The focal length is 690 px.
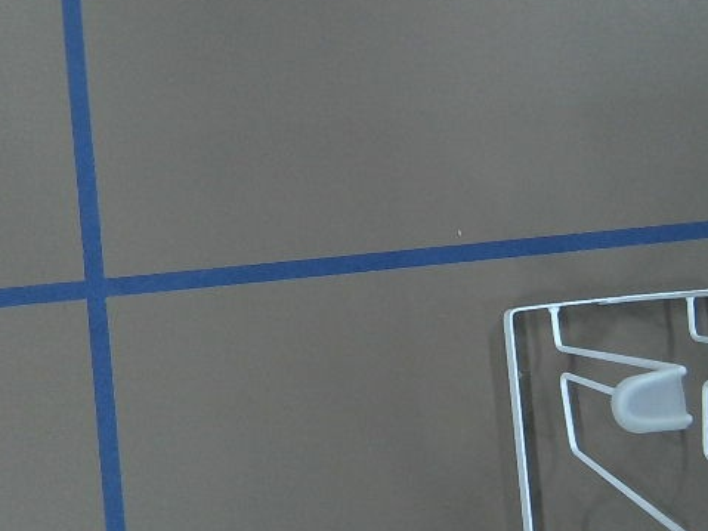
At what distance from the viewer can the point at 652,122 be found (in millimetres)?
395

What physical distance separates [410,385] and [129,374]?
155mm

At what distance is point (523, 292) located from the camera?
0.39 m

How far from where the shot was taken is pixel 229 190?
0.39m

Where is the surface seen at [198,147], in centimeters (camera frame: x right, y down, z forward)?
(-8.7, -6.6, 39.2)

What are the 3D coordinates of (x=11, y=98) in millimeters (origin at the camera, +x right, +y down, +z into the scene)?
(-190, -93, 394)

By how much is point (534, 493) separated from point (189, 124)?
283 millimetres

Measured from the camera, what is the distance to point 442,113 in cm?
39.5

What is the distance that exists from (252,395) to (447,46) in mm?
227

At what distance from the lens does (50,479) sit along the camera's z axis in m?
0.38

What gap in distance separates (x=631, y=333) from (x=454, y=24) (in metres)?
0.20

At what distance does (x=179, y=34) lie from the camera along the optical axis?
39.8 cm

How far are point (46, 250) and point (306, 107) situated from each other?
0.16 meters

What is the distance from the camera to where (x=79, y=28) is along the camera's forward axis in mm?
398

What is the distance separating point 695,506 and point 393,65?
0.30 metres

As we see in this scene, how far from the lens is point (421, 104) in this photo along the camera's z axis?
395 millimetres

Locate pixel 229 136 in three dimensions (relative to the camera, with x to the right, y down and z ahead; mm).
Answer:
(-70, -72, 393)

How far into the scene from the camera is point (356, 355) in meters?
0.38
